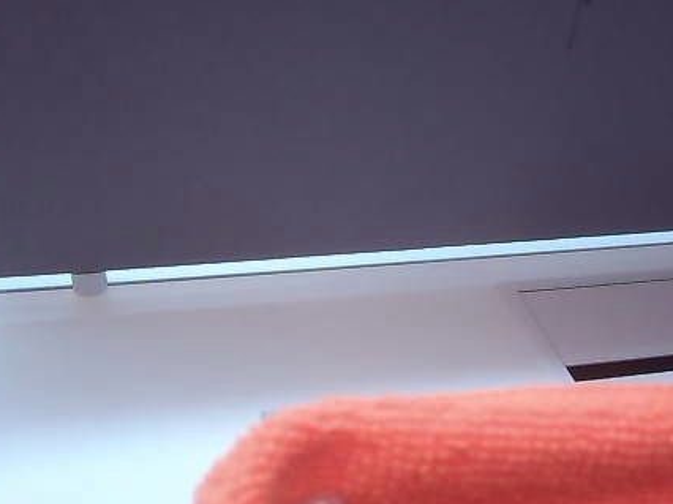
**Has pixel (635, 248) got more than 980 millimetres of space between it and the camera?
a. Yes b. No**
b

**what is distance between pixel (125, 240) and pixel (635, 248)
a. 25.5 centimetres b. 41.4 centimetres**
b

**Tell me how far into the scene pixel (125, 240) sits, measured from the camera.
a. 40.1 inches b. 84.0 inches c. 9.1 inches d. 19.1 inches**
d

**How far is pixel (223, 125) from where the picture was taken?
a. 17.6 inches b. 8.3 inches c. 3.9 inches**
a

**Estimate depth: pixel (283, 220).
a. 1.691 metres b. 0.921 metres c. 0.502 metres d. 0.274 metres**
c

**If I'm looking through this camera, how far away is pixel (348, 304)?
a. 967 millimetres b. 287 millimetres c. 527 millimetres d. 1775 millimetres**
c

